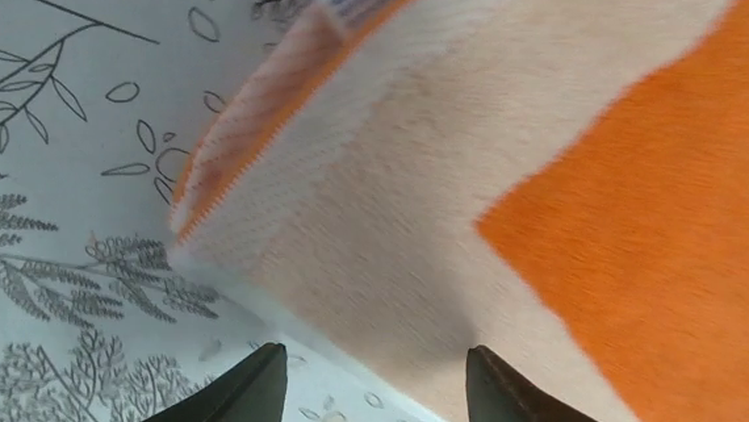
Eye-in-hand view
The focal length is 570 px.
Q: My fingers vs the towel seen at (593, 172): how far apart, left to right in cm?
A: 6 cm to the right
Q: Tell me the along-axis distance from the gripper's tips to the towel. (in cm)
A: 4 cm
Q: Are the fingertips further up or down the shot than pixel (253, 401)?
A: up
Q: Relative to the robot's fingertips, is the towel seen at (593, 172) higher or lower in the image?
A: higher
